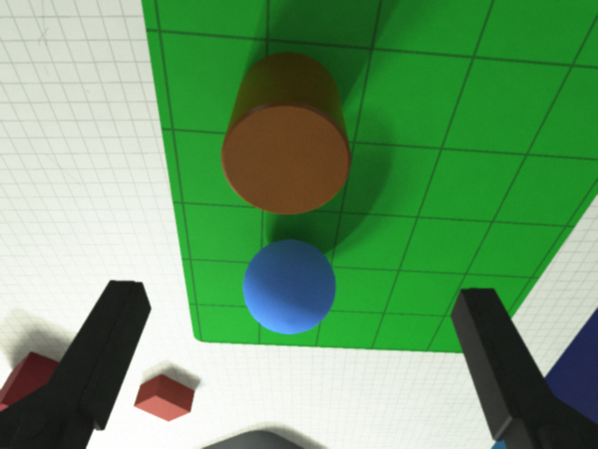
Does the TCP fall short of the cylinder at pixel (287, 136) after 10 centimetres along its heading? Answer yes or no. no
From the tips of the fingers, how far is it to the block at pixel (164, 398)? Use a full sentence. The straight-line distance between the gripper tips and the block at pixel (164, 398) is 29.7 centimetres.
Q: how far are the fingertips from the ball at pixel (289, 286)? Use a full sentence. The gap between the jaw tips and the ball at pixel (289, 286) is about 9.8 centimetres.
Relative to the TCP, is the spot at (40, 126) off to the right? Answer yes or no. no
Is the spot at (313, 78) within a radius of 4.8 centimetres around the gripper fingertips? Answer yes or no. no
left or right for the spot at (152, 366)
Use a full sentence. To grasp the spot at (152, 366), the jaws have to slide left.
